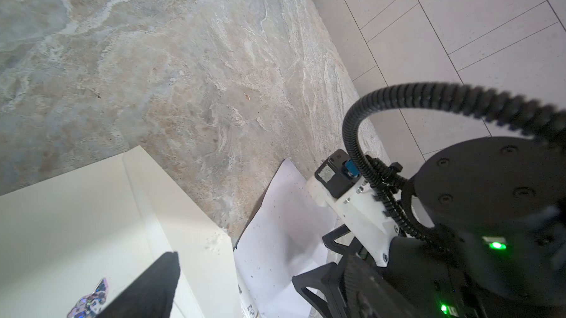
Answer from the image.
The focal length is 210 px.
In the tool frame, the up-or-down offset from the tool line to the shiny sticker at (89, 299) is 3 inches down.
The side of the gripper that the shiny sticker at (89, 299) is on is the left.
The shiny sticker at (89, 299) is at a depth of 6 inches.
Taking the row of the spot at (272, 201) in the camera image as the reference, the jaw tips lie below it.
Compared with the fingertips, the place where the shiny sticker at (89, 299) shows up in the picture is lower.
